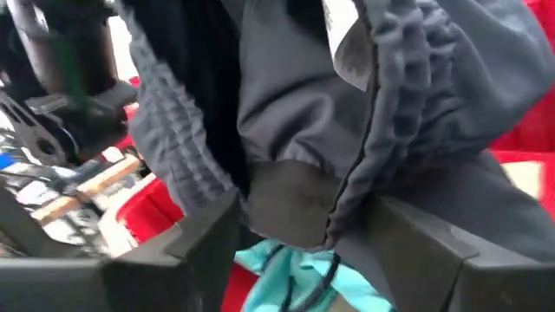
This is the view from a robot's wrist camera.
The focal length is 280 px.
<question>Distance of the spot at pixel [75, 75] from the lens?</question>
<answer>That's 23.1 centimeters.</answer>
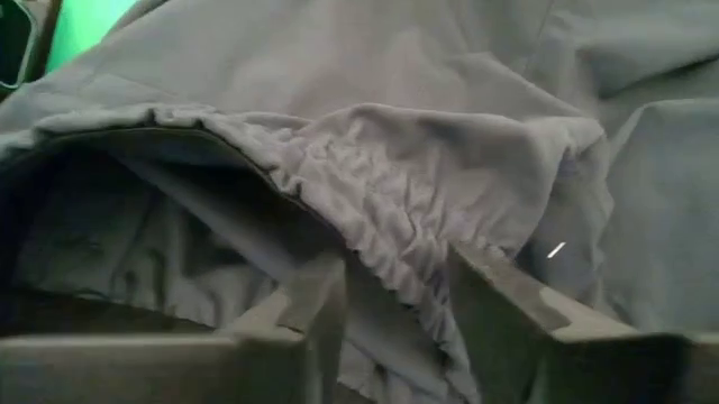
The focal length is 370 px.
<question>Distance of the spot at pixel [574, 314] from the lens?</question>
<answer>That's 6.3 centimeters.</answer>
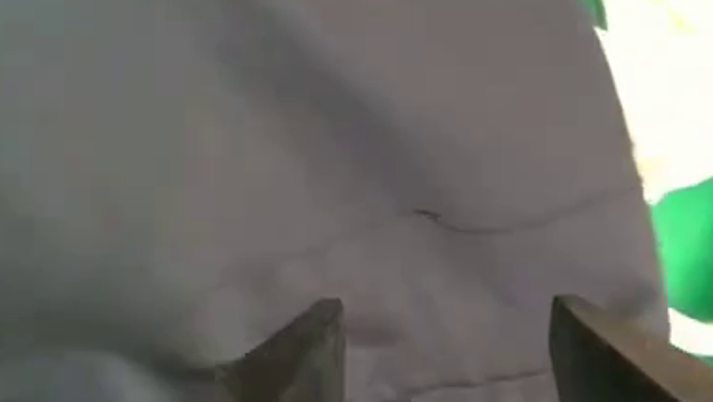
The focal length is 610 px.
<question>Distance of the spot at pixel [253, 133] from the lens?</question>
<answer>That's 18.9 centimeters.</answer>
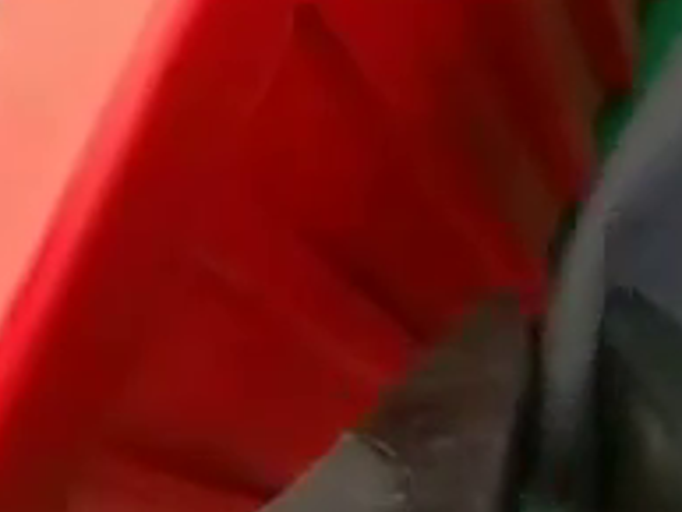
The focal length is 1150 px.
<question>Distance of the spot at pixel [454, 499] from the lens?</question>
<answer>That's 6.7 centimeters.</answer>
